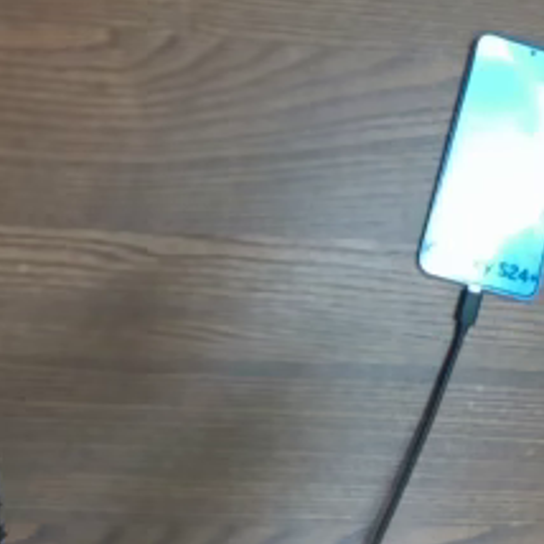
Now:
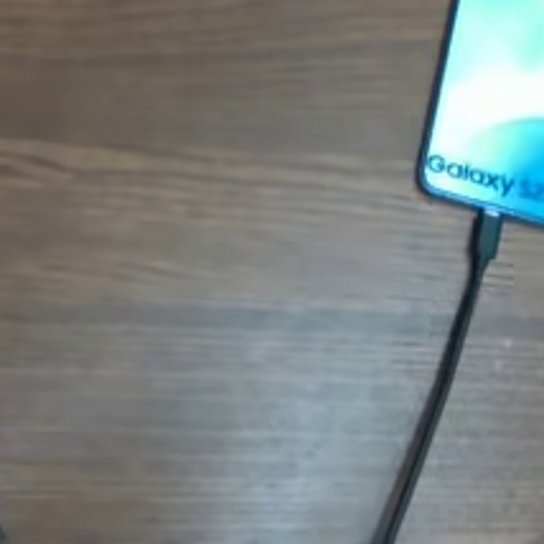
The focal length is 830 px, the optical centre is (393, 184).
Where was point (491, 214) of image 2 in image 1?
[473, 290]
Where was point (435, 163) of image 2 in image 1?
[433, 249]
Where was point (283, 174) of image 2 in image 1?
[315, 255]
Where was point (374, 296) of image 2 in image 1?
[381, 352]
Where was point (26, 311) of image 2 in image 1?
[130, 363]
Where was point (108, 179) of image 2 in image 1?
[184, 261]
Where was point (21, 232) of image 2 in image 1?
[124, 304]
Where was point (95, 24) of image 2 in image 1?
[171, 132]
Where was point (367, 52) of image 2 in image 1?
[384, 149]
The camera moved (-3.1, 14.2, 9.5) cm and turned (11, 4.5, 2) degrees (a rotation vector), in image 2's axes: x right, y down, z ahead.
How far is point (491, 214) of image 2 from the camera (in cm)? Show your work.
Same point in image 1: (473, 290)
Lens distortion: small
With the camera's turn undone = (473, 290) rotated by (-11, -4.5, -2) degrees = (416, 455)
Shift in y = 455 - 214 = 241 px
Pixels from centre = 455 - 184 = 271 px
Depth = (focal length × move down - pixels from centre × move ahead) / shift = (830 × 14.2 - 271 × 9.5) / 241 = (11786 - 2574.5) / 241 = 9211.5 / 241 = 38.2 cm
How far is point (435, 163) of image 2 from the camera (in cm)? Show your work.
Same point in image 1: (433, 249)
Lens distortion: small
With the camera's turn undone = (433, 249) rotated by (-11, -4.5, -2) degrees = (373, 413)
Shift in y = 413 - 163 = 250 px
Pixels from centre = 413 - 184 = 229 px
Depth = (focal length × move down - pixels from centre × move ahead) / shift = (830 × 14.2 - 229 × 9.5) / 250 = (11786 - 2175.5) / 250 = 9610.5 / 250 = 38.4 cm
